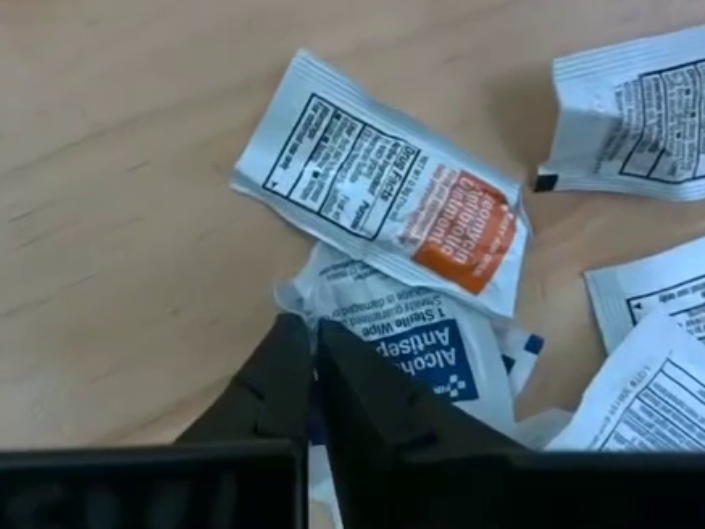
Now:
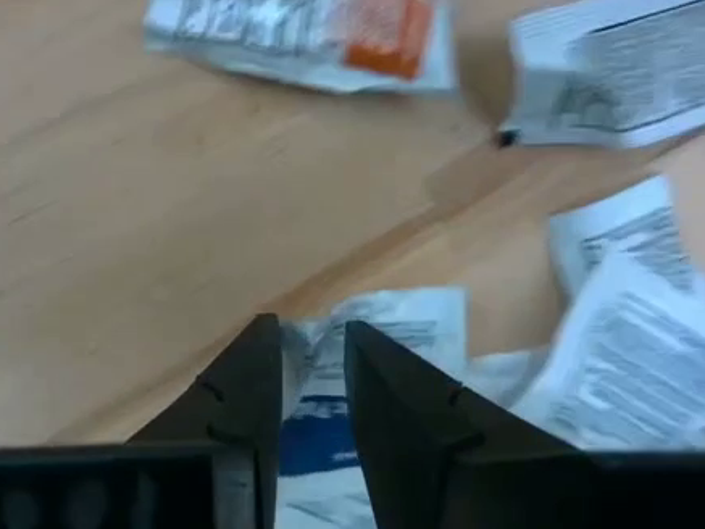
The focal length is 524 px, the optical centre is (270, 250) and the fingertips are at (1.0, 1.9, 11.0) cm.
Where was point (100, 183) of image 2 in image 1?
[118, 208]
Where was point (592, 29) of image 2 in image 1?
[645, 72]
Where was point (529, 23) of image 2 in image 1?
[573, 63]
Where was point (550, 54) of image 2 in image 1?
[595, 97]
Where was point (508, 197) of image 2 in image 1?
[542, 246]
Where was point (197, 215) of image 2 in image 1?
[212, 245]
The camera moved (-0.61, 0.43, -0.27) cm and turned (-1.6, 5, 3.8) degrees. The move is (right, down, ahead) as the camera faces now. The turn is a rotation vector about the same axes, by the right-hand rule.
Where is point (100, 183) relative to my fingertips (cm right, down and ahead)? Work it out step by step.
Match in image 1: (118, 208)
Lens distortion: small
Corrected for the turn = (118, 208) rotated by (1.6, -5, -3.8) degrees = (64, 204)
Shift in x = 64 - 100 = -36 px
Pixels from centre = 64 - 270 = -206 px
Depth = (focal length * move right - pixels from centre * move ahead) / shift = (524 * (-0.61) - (-206) * (-0.27)) / (-36) = (-319.64 - 55.62) / (-36) = -375.26 / (-36) = 10.4 cm
Right of the camera = (x - centre x) * depth / focal length = (100 - 270) * 10.4 / 524 = -3.4 cm
Down from the camera = (y - centre y) * depth / focal length = (183 - 250) * 10.4 / 524 = -1.3 cm
From the fingertips = (right, down, depth) - fingertips = (-3.4, -1.3, 10.4) - (1.0, 1.9, 11.0) = (-4.4, -3.2, -0.6) cm
If I closed now, would that point be between the fingertips? no
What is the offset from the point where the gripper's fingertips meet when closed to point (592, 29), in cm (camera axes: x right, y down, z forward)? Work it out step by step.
Match in image 1: (645, 72)
Lens distortion: small
Corrected for the turn = (645, 72) rotated by (1.6, -5, -3.8) degrees = (571, 44)
Shift in x = 571 - 592 = -21 px
Pixels from centre = 571 - 270 = 301 px
Depth = (focal length * move right - pixels from centre * move ahead) / shift = (524 * (-0.61) - 301 * (-0.27)) / (-21) = (-319.64 - (-81.27)) / (-21) = -238.37 / (-21) = 11.4 cm
Right of the camera = (x - centre x) * depth / focal length = (592 - 270) * 11.4 / 524 = 7.0 cm
Down from the camera = (y - centre y) * depth / focal length = (29 - 250) * 11.4 / 524 = -4.8 cm
From the fingertips = (right, down, depth) - fingertips = (7.0, -4.8, 11.4) - (1.0, 1.9, 11.0) = (6.0, -6.7, 0.4) cm
If I closed now, would that point be between the fingertips? no
